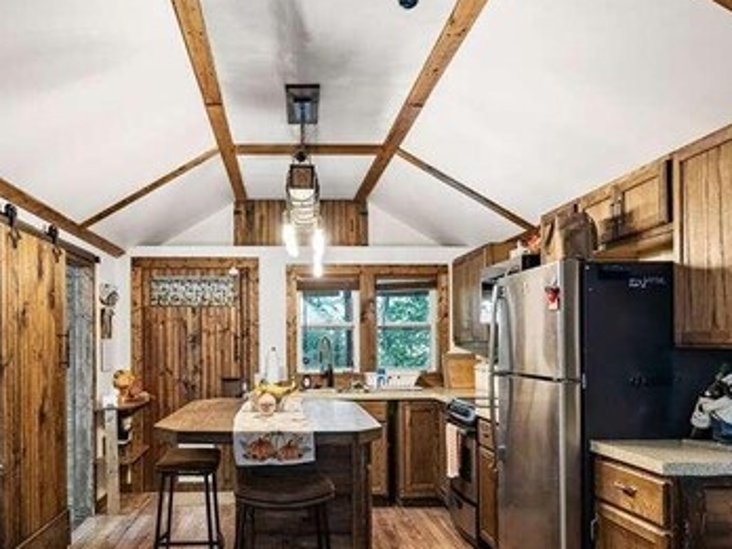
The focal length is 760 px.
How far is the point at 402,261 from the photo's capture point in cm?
718

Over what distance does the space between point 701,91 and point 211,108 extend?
2598 mm

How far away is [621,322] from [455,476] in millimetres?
2493

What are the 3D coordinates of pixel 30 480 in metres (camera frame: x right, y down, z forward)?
(-1.96, 1.21, 4.34)

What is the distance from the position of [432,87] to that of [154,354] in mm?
4064

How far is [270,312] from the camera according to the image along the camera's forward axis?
707 cm

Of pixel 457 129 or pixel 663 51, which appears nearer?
pixel 663 51

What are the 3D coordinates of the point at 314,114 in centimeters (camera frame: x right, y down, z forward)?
(-30, -92, 441)

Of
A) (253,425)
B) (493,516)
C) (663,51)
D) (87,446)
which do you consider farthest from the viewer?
(87,446)

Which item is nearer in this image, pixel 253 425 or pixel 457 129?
pixel 253 425

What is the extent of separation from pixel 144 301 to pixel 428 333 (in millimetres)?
2697

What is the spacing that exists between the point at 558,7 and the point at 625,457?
5.73ft

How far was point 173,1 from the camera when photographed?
3059 millimetres

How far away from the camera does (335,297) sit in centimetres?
727

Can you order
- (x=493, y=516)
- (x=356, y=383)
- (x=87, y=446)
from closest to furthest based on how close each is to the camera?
(x=493, y=516) → (x=87, y=446) → (x=356, y=383)

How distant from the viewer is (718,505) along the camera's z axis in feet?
8.50

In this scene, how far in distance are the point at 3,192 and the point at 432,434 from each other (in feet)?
12.4

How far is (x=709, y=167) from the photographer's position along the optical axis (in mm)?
2976

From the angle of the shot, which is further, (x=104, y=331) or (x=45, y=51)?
(x=104, y=331)

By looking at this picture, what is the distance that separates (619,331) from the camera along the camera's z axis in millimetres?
3155

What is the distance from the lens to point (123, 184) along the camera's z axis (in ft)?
17.2

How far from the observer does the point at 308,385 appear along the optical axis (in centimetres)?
698

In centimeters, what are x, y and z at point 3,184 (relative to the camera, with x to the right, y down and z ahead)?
(-198, -49, 411)
